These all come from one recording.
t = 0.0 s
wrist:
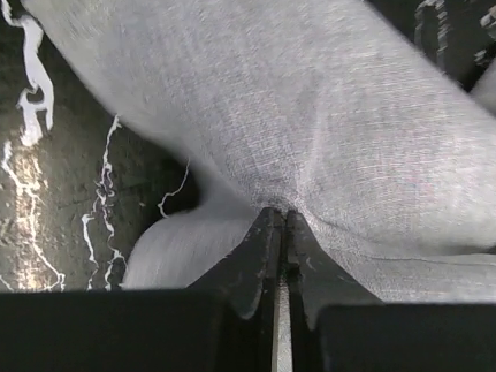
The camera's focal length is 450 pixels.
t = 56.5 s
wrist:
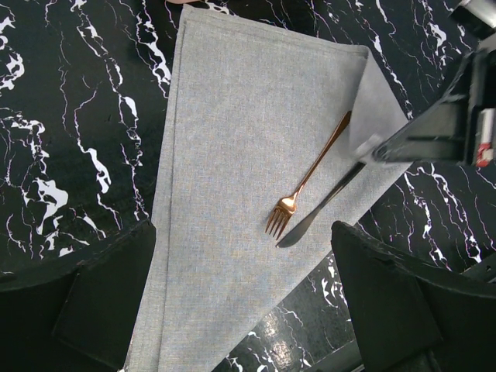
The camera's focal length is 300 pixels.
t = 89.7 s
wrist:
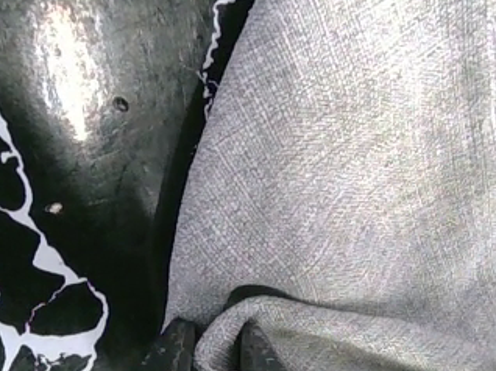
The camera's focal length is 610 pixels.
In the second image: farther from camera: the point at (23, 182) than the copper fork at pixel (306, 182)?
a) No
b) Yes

a

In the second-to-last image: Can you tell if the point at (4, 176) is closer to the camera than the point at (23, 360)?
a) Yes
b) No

b

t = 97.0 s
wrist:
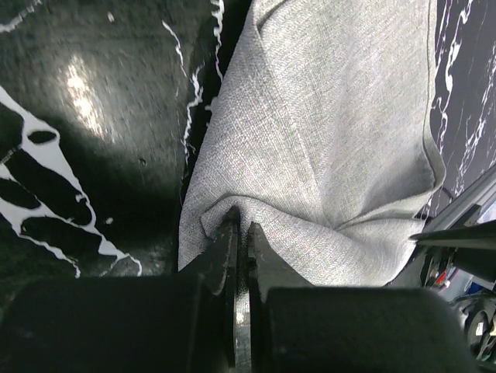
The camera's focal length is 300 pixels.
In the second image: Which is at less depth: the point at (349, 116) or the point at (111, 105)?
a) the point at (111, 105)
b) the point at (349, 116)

a

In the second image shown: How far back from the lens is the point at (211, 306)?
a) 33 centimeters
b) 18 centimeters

a

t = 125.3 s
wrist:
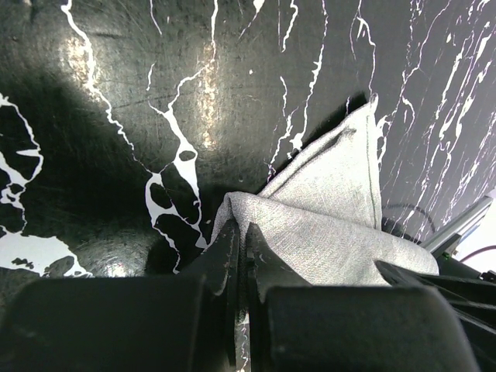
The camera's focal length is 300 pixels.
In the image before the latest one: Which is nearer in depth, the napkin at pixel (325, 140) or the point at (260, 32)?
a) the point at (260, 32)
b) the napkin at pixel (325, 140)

a

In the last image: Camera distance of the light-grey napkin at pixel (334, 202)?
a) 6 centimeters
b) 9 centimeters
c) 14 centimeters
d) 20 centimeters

d

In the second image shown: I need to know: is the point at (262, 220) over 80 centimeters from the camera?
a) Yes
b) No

b

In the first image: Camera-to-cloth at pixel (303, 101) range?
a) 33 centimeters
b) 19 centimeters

b

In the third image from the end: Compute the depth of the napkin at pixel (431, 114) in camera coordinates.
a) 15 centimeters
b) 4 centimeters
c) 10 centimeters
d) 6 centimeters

a

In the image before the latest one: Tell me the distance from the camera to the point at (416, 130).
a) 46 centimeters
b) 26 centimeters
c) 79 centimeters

b

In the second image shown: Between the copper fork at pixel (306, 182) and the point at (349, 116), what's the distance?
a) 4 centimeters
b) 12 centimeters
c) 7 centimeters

b

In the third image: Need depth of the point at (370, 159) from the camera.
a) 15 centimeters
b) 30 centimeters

a

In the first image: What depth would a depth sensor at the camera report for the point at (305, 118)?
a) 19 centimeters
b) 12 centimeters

a

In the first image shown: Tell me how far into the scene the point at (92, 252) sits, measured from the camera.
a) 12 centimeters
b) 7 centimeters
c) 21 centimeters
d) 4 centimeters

c

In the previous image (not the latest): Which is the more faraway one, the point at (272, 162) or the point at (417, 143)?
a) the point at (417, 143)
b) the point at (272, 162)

a

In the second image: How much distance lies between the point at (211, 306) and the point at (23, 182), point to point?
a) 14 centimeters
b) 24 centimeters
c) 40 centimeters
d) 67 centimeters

b

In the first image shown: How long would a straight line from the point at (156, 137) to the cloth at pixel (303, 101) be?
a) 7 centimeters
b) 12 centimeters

a

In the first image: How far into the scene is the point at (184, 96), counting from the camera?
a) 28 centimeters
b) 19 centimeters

b

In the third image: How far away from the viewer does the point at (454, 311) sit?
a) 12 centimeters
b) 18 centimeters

b

